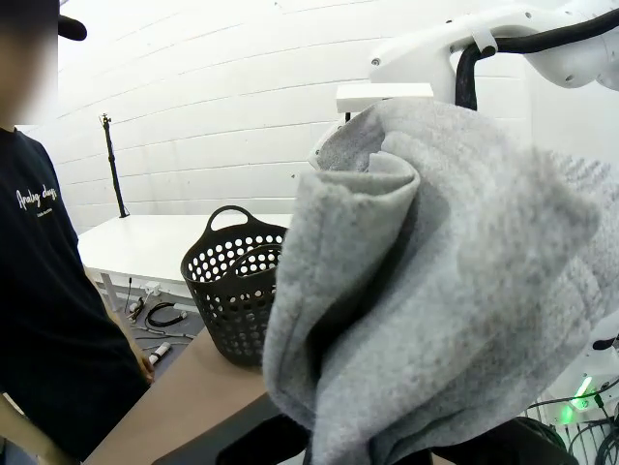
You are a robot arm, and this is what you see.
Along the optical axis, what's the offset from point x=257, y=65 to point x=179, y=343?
Approx. 0.42 meters
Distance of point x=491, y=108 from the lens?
Approx. 1.38 meters
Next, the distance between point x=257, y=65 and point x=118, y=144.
Approx. 1.12 meters
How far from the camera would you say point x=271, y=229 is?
Approx. 0.76 meters
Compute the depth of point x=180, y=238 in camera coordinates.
Approx. 1.30 meters
